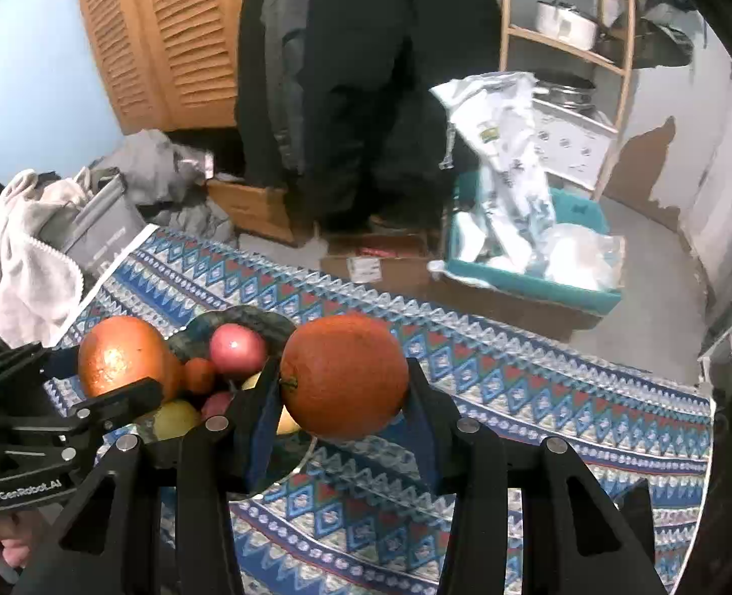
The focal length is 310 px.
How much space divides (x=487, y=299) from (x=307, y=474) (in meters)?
0.403

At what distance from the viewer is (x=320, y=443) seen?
0.308 m

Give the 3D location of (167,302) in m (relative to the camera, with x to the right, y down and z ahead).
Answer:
(-0.325, 0.010, 0.436)

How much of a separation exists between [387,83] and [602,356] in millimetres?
915

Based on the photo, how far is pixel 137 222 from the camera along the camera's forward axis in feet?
1.785

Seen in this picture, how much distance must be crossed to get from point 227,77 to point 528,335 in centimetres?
80.2

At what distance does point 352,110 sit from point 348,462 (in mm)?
502

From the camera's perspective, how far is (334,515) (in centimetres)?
25.0

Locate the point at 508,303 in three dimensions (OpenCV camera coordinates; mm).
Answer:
(253, 12, 510)

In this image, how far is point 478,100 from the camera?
0.389 metres

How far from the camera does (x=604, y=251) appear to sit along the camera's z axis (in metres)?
0.419

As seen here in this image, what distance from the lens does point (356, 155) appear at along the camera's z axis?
537 mm

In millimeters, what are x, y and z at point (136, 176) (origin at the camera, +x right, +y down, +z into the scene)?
(-620, -329, 630)

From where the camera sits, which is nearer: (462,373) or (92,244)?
(462,373)

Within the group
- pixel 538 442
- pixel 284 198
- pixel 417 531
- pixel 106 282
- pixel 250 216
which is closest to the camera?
pixel 417 531

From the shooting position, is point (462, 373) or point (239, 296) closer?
point (462, 373)

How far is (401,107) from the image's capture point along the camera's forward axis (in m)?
0.488

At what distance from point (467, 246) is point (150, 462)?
0.559 metres

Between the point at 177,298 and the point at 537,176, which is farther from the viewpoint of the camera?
the point at 537,176

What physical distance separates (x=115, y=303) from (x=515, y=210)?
72.6cm

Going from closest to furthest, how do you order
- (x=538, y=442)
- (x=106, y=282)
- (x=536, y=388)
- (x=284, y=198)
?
(x=538, y=442) → (x=536, y=388) → (x=106, y=282) → (x=284, y=198)

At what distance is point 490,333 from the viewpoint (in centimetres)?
36.3

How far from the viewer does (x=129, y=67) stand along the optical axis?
54.8 centimetres
